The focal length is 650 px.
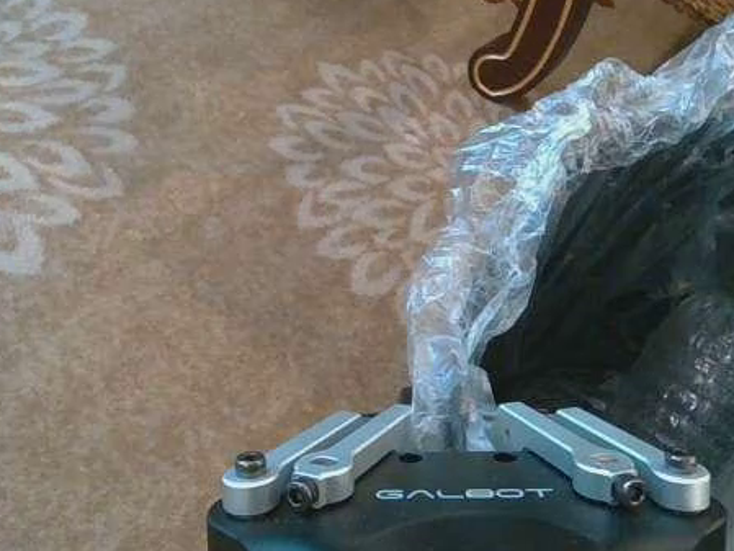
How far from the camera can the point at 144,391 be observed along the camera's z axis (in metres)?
0.488

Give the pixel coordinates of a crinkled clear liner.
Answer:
(587, 161)

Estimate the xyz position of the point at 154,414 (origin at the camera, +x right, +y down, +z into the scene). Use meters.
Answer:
(-0.152, 0.100, 0.481)

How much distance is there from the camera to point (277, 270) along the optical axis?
578mm

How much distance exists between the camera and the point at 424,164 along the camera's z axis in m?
0.707

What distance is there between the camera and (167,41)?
2.330 feet

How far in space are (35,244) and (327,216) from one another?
0.249 meters

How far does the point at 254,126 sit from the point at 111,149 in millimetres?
141

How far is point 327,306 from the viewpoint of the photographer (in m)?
0.570

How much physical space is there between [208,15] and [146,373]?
458 mm

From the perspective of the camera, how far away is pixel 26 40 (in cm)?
65.6

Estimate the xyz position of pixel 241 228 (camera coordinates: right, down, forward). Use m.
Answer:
(-0.113, -0.043, 0.594)

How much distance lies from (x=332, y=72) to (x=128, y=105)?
0.235 meters

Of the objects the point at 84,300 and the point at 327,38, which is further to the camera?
the point at 327,38

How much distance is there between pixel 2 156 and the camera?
1.876 feet

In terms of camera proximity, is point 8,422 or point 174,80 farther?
point 174,80

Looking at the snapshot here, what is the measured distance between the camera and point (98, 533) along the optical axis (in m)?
0.430

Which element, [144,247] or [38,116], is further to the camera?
[38,116]
